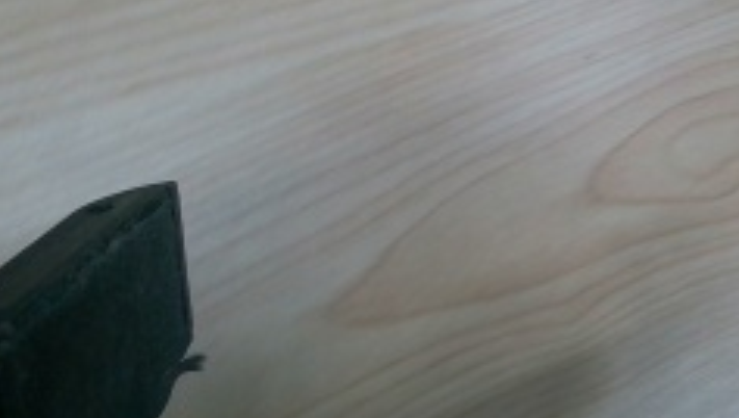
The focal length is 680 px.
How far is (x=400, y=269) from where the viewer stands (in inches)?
4.99

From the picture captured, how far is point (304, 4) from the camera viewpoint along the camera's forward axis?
0.147 metres

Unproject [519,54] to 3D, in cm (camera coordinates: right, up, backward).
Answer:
(3.3, 3.4, -14.6)

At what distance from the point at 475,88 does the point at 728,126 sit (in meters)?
0.057

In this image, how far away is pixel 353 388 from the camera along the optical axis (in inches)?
4.67

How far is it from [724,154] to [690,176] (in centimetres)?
1.1

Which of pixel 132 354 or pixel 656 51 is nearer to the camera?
pixel 132 354

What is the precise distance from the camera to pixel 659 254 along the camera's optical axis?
0.131m

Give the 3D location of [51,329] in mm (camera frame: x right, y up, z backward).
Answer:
(-30, -11, -68)

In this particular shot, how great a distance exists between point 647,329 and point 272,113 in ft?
0.276

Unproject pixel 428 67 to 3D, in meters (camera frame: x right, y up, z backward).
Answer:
(0.013, 0.030, -0.143)

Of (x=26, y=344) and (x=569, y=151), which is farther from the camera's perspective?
(x=569, y=151)

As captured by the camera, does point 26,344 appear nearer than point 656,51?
Yes

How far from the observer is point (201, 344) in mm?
120

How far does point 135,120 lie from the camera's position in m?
0.135

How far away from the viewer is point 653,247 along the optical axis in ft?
0.432

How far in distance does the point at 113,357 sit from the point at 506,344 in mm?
70

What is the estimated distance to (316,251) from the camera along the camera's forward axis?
12.7 cm

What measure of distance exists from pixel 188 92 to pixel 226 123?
0.010 metres

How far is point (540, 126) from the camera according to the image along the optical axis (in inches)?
5.51

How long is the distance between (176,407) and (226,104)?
0.058 m
